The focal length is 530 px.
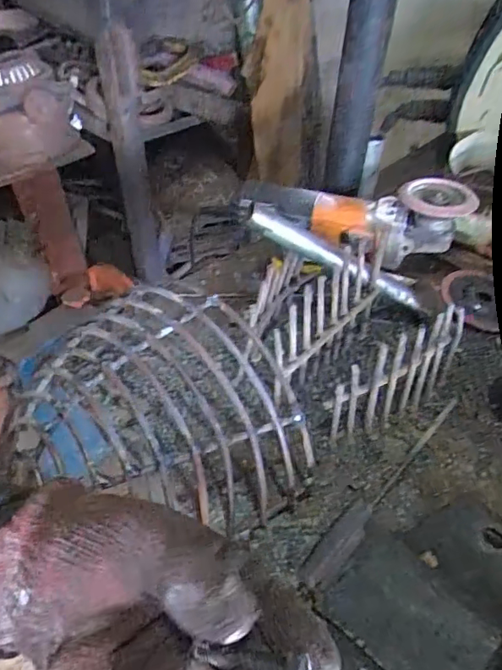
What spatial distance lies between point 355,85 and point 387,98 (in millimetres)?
320

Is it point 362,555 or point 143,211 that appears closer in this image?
point 362,555

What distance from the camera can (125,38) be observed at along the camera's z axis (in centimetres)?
98.5

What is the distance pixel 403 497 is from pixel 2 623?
0.294 m

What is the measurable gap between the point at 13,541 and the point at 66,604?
3.9 centimetres

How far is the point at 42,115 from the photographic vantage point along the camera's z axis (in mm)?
1083

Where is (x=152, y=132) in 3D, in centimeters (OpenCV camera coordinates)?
(-23.3, -48.0, 126.4)

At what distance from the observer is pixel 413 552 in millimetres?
365

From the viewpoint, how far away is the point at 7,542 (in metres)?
0.242

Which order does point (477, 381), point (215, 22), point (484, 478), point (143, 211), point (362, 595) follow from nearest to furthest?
1. point (362, 595)
2. point (484, 478)
3. point (477, 381)
4. point (215, 22)
5. point (143, 211)

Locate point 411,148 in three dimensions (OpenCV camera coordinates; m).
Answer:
(0.273, -0.318, 0.910)

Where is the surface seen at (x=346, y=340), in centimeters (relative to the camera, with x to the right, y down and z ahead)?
(9.7, 0.6, 54.5)

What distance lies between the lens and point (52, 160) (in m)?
1.156

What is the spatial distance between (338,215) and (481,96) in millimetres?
323

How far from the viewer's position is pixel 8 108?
1089 millimetres

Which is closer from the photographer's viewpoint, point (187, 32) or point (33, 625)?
point (33, 625)

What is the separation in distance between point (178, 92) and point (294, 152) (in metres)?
0.322

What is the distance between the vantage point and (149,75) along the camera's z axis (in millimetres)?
1263

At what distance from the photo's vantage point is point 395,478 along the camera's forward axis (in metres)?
0.434

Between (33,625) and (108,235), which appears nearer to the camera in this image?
(33,625)

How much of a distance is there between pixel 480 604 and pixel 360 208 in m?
0.422

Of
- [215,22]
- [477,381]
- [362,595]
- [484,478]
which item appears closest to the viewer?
[362,595]

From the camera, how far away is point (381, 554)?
364 millimetres
